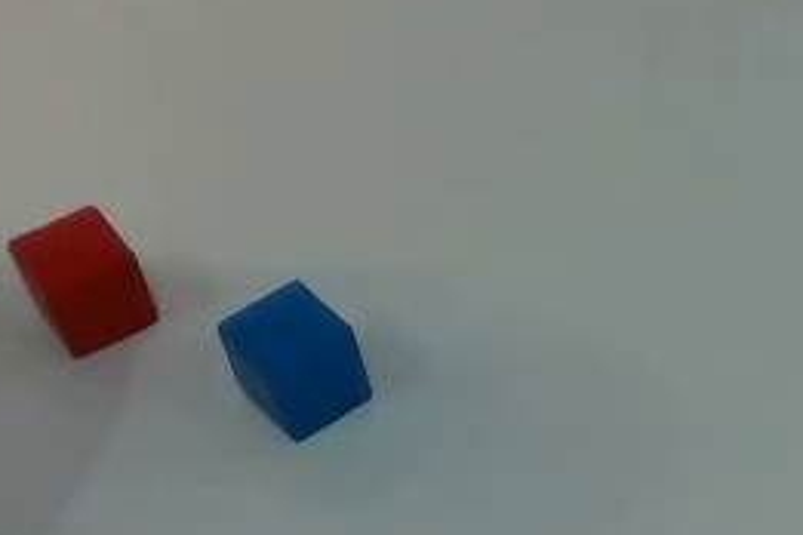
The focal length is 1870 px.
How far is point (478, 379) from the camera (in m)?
0.55
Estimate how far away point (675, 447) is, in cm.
53.0
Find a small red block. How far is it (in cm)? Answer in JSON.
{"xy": [81, 272], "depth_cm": 55.2}
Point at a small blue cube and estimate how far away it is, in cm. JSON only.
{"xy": [293, 352], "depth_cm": 52.5}
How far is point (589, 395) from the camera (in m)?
0.55
